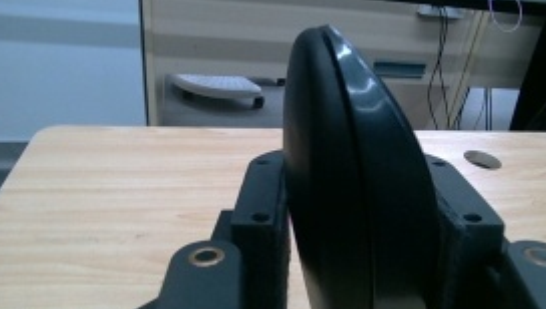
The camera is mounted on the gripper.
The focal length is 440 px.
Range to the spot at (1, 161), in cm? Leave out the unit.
145.0
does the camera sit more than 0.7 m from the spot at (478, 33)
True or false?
True.
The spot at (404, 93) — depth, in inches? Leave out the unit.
66.4
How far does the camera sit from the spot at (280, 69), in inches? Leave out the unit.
63.8
